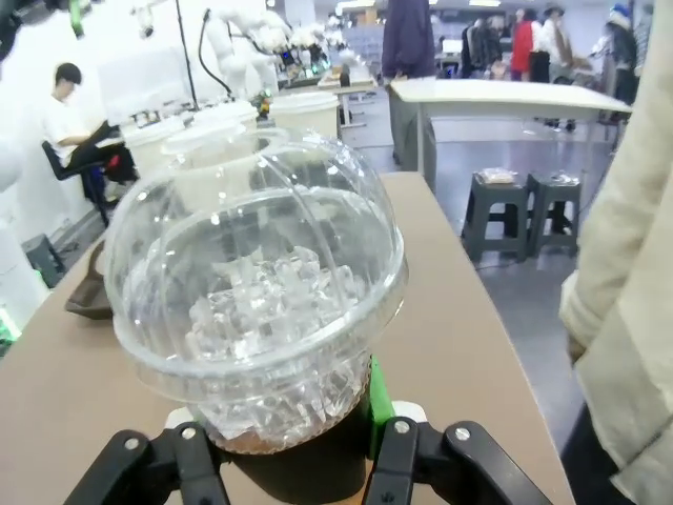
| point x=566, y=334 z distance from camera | 136.5 centimetres. |
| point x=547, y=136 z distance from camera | 370.6 centimetres. |
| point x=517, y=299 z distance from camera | 159.6 centimetres. |
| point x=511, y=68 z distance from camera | 480.0 centimetres. |
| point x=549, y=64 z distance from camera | 380.7 centimetres. |
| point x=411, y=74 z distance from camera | 182.9 centimetres. |
